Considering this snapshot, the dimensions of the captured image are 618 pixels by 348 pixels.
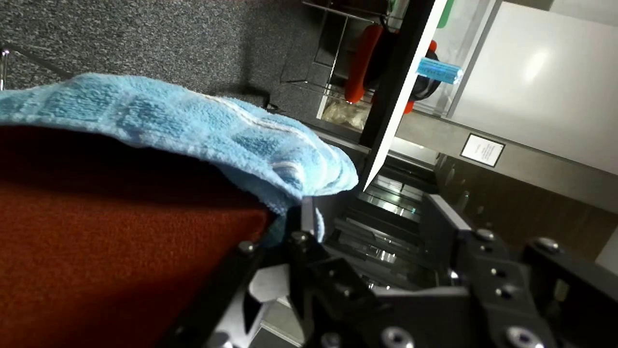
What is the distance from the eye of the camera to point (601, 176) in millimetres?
2759

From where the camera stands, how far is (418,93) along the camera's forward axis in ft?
6.589

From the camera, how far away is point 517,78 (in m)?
2.910

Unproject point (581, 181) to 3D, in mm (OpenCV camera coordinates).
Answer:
(2354, 67, 2812)

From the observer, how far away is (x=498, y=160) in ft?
9.811

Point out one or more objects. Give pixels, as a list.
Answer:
- lighter teal-blue striped cloth (203, 121)

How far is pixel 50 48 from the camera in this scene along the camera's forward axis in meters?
0.750

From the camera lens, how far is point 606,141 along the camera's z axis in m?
2.814

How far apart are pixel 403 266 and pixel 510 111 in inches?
155.99

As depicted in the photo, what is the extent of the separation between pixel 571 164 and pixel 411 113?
1.385 metres

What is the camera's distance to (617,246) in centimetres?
292.7

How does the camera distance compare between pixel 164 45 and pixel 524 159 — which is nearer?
pixel 164 45

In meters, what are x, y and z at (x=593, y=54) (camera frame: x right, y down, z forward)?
(2.391, -0.986, 2.739)

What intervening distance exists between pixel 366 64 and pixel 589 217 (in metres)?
3.077

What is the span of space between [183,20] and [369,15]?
1205 mm

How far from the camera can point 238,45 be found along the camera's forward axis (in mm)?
1423

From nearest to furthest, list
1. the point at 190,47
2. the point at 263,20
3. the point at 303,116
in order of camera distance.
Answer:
the point at 190,47 → the point at 263,20 → the point at 303,116
